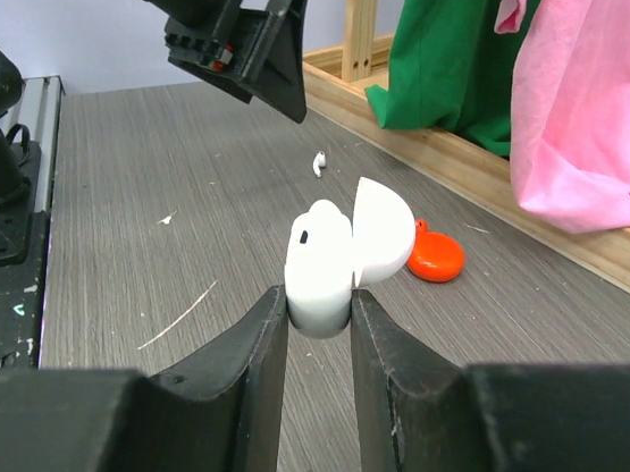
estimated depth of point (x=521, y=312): 13.5 inches
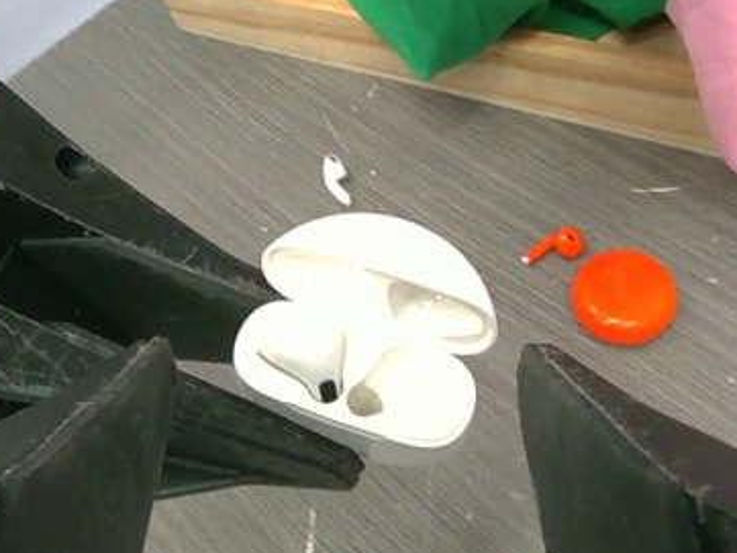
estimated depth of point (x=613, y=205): 17.1 inches
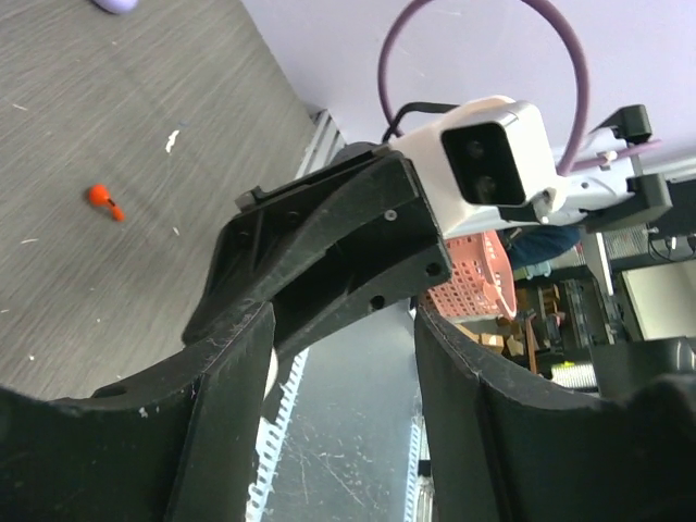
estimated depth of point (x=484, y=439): 2.7 inches
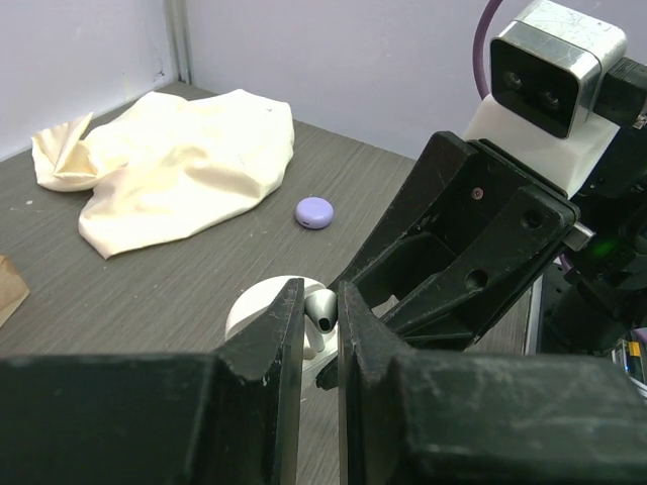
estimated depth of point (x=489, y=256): 6.5 inches
